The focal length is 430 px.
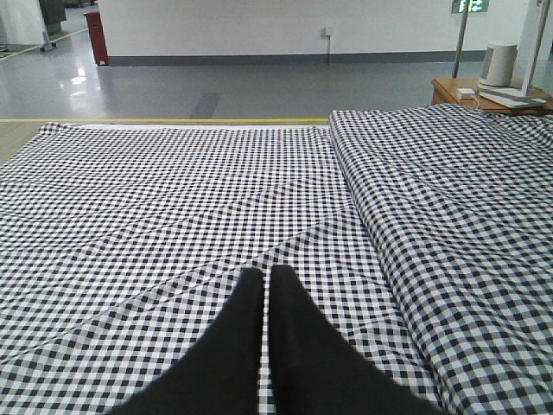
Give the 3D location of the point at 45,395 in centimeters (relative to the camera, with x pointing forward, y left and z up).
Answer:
(59.9, 31.2, -28.5)

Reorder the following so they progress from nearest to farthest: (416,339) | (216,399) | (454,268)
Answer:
(216,399) → (416,339) → (454,268)

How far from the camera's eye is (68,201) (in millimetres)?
1094

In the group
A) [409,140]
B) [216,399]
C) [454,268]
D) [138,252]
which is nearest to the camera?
[216,399]

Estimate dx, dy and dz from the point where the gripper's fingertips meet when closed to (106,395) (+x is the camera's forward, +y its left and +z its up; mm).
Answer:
(476, 225, -253)

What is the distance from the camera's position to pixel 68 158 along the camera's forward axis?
1.340 m

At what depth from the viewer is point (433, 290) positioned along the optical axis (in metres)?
0.652

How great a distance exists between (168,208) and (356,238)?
1.493 feet

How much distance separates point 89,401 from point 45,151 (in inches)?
40.34

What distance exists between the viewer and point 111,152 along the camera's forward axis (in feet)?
4.513

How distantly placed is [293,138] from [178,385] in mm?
1386

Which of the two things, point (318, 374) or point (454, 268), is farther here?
point (454, 268)

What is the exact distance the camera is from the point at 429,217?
837 mm

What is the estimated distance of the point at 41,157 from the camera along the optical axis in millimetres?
1351

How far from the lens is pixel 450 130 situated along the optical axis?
1212 millimetres

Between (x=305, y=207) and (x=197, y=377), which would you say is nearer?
(x=197, y=377)

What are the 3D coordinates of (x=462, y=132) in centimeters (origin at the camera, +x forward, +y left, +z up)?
(118.6, -53.5, 16.2)

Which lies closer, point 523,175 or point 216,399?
point 216,399

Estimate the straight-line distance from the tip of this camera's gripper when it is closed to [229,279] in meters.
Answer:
0.698

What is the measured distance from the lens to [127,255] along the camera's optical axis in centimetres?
88.0

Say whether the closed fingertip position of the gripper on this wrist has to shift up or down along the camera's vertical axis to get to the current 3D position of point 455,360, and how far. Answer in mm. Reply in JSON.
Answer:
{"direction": "down", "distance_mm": 186}

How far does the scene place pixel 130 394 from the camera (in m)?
0.596

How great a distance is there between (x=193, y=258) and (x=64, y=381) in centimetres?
31.9

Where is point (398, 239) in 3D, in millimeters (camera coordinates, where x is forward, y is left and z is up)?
(778, -236, -88)

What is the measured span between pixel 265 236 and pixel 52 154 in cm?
84.4

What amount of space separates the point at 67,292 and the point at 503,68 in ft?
6.077

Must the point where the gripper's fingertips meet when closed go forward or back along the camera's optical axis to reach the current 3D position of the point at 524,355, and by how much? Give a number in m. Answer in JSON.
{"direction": "forward", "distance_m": 0.413}
